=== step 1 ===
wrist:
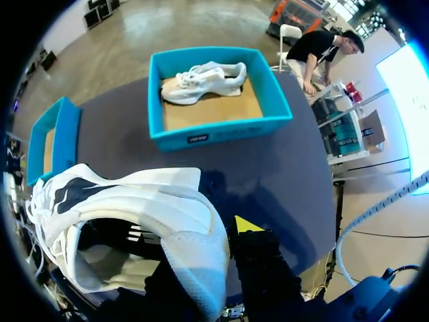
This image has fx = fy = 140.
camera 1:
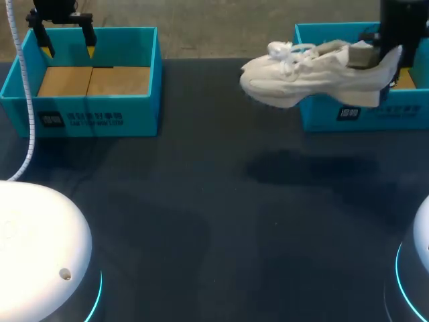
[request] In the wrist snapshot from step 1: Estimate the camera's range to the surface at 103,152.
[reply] 35.6 cm
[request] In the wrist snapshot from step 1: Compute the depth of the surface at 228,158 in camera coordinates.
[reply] 44.2 cm
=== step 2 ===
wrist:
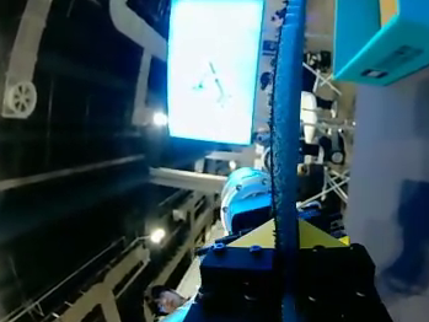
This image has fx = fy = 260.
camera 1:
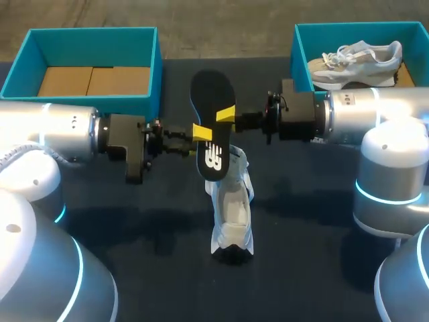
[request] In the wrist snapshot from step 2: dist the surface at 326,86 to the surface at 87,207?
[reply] 481.3 cm
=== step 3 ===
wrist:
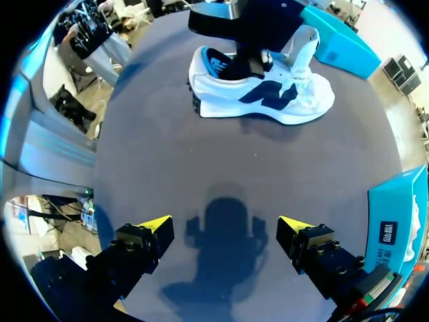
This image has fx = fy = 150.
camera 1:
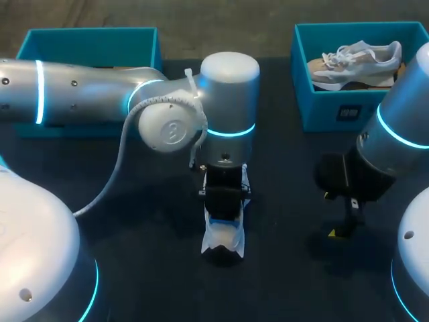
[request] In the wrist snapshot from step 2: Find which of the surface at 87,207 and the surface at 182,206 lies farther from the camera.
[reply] The surface at 182,206
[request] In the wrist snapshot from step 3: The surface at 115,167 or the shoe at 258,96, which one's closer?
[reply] The shoe at 258,96
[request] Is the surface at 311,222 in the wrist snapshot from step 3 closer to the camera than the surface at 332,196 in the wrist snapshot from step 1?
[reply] Yes
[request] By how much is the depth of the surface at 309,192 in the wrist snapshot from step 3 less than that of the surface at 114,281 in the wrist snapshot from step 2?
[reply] 495.9 cm
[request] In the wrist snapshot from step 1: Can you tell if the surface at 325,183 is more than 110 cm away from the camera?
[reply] No
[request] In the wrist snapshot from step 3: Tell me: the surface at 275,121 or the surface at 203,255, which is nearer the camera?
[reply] The surface at 203,255
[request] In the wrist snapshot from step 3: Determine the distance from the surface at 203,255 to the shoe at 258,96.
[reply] 26.9 cm
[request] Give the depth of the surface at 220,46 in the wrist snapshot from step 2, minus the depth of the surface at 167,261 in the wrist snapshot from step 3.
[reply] 135.3 cm
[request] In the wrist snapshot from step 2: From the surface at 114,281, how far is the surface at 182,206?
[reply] 291.7 cm
